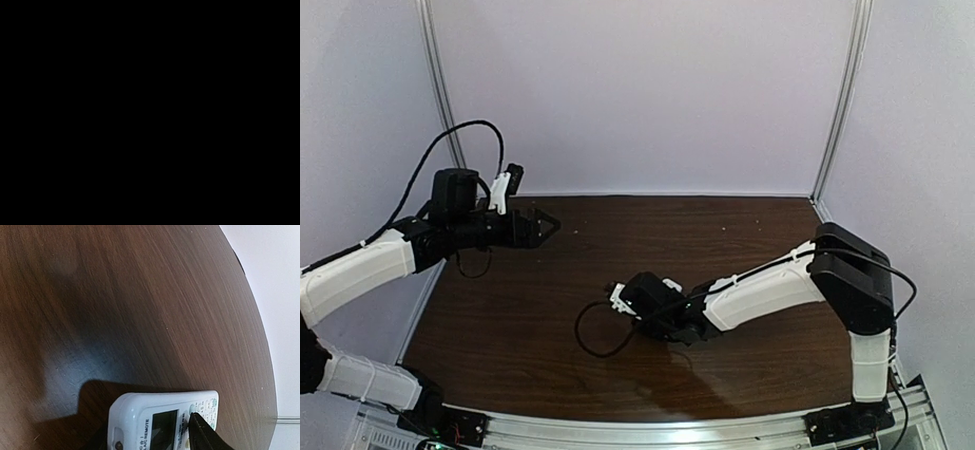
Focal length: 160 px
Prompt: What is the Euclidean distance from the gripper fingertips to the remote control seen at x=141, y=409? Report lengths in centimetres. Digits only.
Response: 3.3

